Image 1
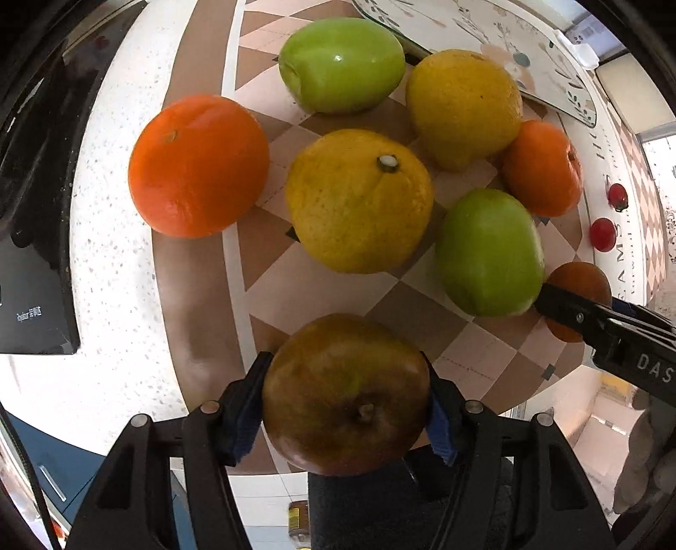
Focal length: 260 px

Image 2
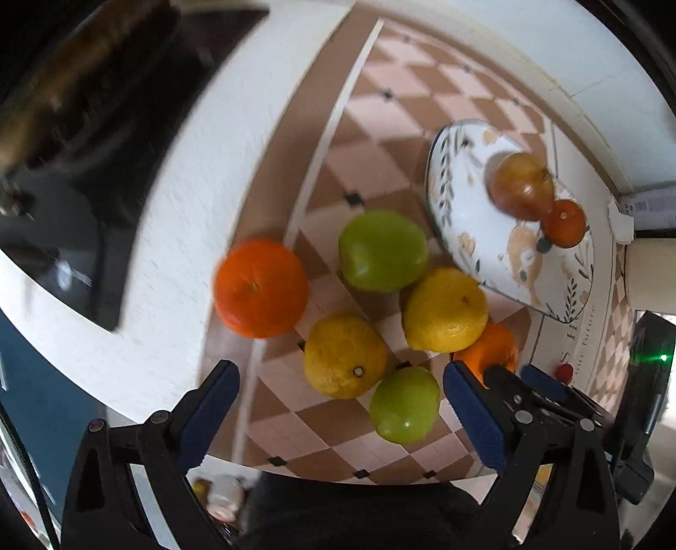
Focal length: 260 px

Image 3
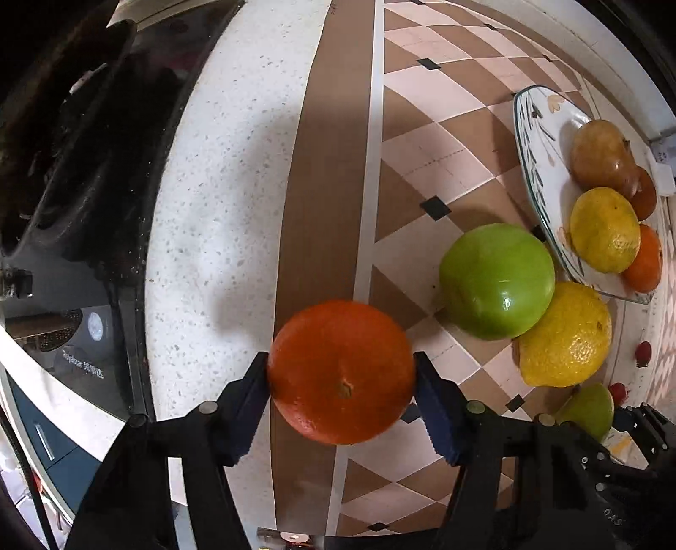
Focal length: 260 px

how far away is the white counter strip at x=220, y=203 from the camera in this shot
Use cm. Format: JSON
{"value_cm": 13.2}
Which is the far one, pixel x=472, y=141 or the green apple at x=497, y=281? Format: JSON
{"value": "pixel x=472, y=141"}
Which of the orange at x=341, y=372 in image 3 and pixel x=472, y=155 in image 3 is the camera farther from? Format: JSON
{"value": "pixel x=472, y=155 in image 3"}
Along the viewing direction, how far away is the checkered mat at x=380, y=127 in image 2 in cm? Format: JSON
{"value_cm": 19.8}
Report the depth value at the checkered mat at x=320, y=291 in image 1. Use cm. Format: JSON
{"value_cm": 14.0}
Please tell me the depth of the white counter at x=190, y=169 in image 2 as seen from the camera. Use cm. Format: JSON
{"value_cm": 17.7}
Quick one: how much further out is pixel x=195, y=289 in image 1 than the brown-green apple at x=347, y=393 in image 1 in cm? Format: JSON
{"value_cm": 6.0}
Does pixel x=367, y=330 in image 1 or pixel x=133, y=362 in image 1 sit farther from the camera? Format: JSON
{"value": "pixel x=133, y=362 in image 1"}
